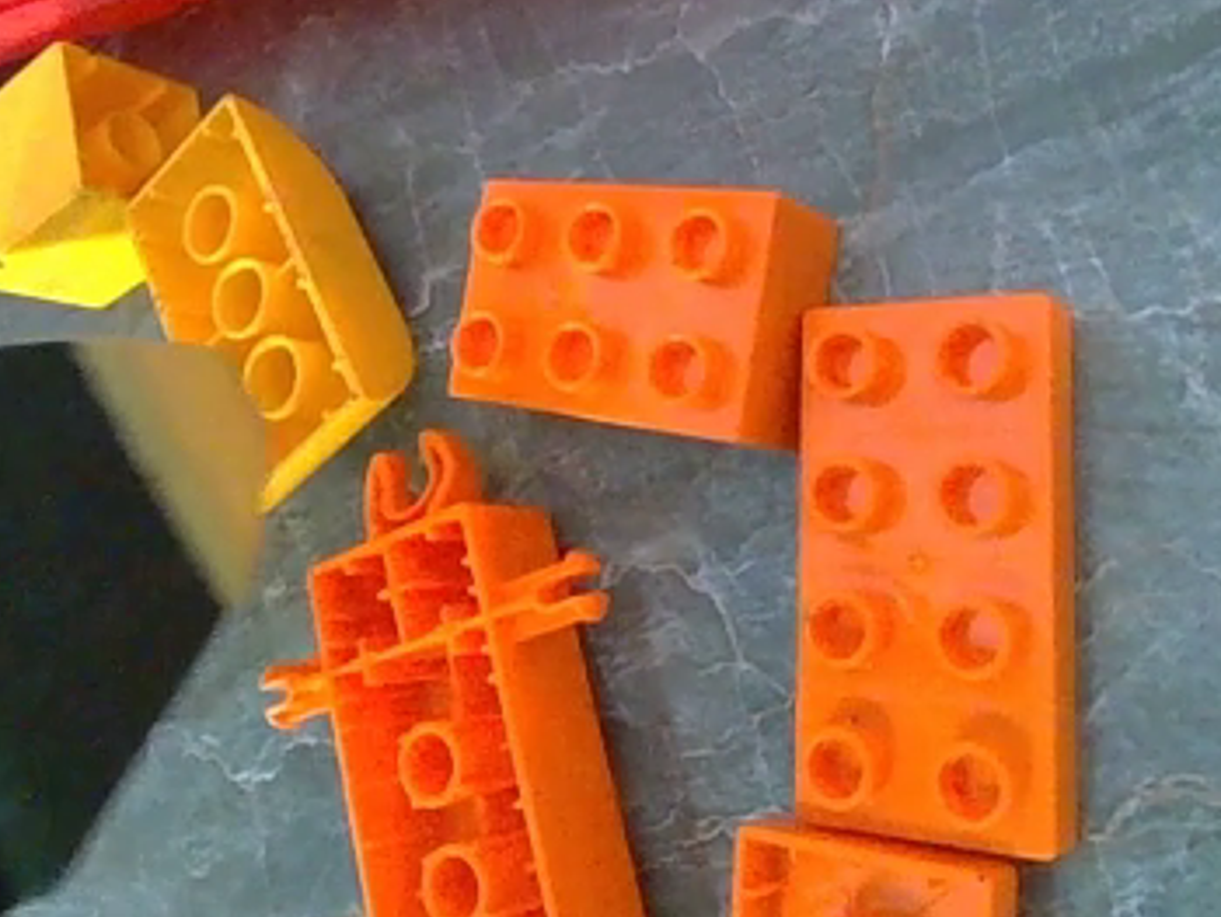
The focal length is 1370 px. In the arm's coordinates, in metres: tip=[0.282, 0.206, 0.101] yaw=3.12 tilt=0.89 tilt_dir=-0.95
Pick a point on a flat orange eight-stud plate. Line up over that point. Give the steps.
Flat orange eight-stud plate: at (940, 566)
Spot straight below the gripper: (986, 755)
Offset right in the picture ≈ -0.005 m
Offset up in the picture ≈ 0.021 m
Picture right, in the arm's axes = (cos(yaw), sin(yaw)) = (cos(3.12), sin(3.12)) = (-1.000, 0.022)
Picture up, in the arm's axes = (-sin(yaw), cos(yaw)) = (-0.022, -1.000)
Move = offset right * picture right + offset up * picture up = -0.005 * (-1.000, 0.022) + 0.021 * (-0.022, -1.000) = (0.005, -0.021) m
Goal = tip + move = (0.282, 0.206) + (0.005, -0.021) = (0.287, 0.185) m
Length of the move = sqrt(0.005^2 + (-0.021)^2) = 0.022 m
Already lined up (within 0.02 m)? 0.022 >= 0.02, so no
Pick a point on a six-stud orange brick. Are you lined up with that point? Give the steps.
Six-stud orange brick: at (636, 305)
Spot straight below the gripper: (986, 755)
Offset right in the picture ≈ -0.040 m
Offset up in the picture ≈ 0.056 m
Picture right, in the arm's axes = (cos(yaw), sin(yaw)) = (cos(3.12), sin(3.12)) = (-1.000, 0.022)
Picture up, in the arm's axes = (-sin(yaw), cos(yaw)) = (-0.022, -1.000)
Move = offset right * picture right + offset up * picture up = -0.040 * (-1.000, 0.022) + 0.056 * (-0.022, -1.000) = (0.039, -0.057) m
Goal = tip + move = (0.282, 0.206) + (0.039, -0.057) = (0.321, 0.149) m
Length of the move = sqrt(0.039^2 + (-0.057)^2) = 0.069 m
Lined up (within 0.02 m)? 0.069 >= 0.02, so no
